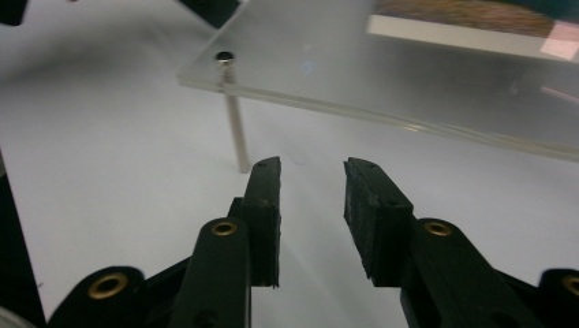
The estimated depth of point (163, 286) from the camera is 6.3 centimeters.
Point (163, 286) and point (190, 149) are 14.5 centimeters apart.
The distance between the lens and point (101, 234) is 16.8 centimeters.
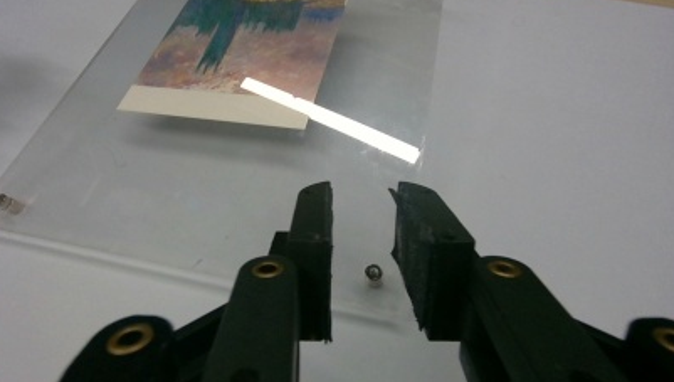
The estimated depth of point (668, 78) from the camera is 25.9 centimeters.
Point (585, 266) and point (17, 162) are 35.0 centimeters apart.
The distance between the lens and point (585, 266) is 17.3 centimeters.
